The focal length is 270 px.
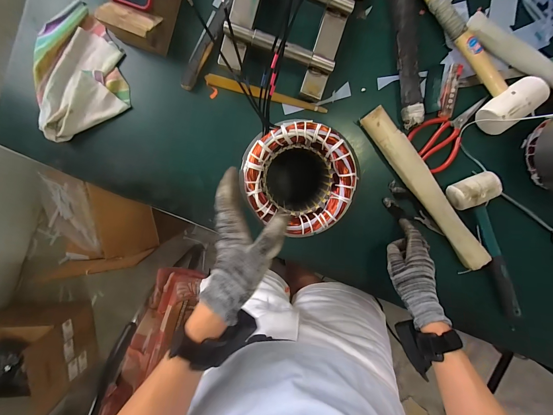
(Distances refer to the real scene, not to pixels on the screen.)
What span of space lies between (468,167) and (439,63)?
0.617 feet

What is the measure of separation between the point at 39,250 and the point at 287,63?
1.409 metres

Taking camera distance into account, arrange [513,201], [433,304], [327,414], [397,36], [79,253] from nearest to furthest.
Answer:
[327,414]
[433,304]
[397,36]
[513,201]
[79,253]

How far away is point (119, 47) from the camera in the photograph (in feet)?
1.489

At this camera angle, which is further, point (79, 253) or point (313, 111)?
point (79, 253)

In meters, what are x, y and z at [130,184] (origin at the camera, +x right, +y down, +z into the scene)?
(-0.266, -0.042, 0.486)

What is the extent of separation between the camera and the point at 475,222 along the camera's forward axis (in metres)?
0.474

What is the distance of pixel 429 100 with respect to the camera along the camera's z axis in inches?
18.15

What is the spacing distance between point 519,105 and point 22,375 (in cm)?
167.6

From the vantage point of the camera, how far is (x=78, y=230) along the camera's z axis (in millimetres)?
919

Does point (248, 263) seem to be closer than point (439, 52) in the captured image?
Yes

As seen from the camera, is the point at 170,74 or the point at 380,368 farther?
the point at 170,74

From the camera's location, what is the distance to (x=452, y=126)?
18.17 inches

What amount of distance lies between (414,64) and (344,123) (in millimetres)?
137

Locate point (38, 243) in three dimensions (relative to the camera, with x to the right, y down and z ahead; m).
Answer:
(-1.082, 0.164, 1.214)

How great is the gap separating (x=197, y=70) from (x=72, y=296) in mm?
1291

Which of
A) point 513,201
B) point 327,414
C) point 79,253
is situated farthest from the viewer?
point 79,253

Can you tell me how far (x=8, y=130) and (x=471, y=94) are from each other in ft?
2.658

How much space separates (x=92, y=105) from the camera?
45.2cm

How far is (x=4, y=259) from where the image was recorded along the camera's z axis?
1132 mm

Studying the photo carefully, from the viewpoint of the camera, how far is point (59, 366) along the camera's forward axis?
1063mm

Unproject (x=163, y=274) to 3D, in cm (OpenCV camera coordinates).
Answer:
(-31.7, 18.8, 74.6)

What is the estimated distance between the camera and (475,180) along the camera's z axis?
1.464 ft
